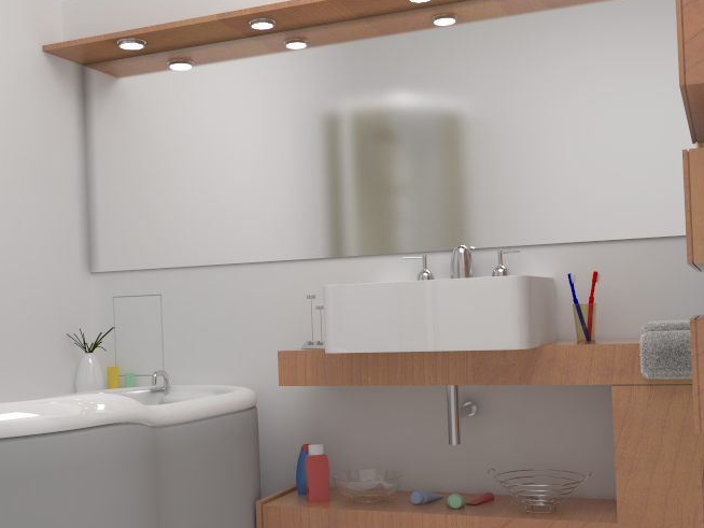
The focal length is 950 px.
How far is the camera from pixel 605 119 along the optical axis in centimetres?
327

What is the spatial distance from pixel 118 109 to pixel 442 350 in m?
1.89

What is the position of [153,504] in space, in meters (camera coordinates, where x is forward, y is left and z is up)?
(2.64, 0.56, -0.68)

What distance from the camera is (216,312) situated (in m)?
3.80

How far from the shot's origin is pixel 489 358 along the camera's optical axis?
3.03 meters

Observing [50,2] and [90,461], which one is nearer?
[90,461]

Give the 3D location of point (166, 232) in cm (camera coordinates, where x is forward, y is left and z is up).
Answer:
(388, 76, 13)

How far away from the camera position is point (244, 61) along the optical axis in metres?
3.77

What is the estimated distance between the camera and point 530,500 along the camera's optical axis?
3035 mm

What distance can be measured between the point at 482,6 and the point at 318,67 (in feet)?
2.14

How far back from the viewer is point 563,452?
3.29 metres

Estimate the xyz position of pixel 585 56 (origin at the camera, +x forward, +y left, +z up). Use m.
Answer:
(3.30, -0.79, 0.70)

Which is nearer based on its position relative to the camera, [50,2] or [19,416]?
[19,416]

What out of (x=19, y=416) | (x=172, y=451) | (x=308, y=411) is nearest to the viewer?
(x=19, y=416)

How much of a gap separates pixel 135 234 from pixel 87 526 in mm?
1851

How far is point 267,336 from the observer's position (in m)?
3.71

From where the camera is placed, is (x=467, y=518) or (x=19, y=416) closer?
(x=19, y=416)

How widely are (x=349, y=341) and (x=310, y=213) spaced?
797 mm

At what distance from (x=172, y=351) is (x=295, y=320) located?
57 centimetres

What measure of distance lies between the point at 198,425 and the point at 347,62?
148cm

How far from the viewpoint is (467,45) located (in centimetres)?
345

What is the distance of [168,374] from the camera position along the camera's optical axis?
152 inches

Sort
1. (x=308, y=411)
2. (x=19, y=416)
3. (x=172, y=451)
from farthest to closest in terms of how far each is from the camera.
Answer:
(x=308, y=411) > (x=172, y=451) > (x=19, y=416)
